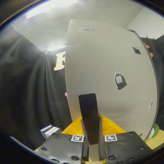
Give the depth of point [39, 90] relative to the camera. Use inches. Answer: 29.1 in
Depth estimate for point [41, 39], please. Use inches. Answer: 52.9 in
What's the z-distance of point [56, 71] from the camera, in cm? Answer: 83.4 cm
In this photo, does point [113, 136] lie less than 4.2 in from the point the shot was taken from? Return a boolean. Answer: true
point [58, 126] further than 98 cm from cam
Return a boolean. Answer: false
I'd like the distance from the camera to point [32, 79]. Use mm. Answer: 656 mm
